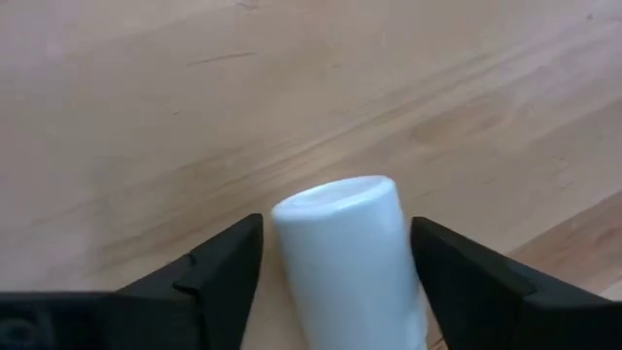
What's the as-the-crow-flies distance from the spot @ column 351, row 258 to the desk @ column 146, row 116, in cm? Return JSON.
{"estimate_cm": 8.2}
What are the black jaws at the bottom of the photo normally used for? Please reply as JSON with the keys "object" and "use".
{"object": "black gripper jaws", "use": "grasping and holding things"}
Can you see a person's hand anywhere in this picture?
No, there is no person's hand in view.
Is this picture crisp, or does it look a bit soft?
A bit soft and blurry
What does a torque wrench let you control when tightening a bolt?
How much torque is applied
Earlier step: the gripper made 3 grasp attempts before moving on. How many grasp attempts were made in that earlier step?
3 attempts
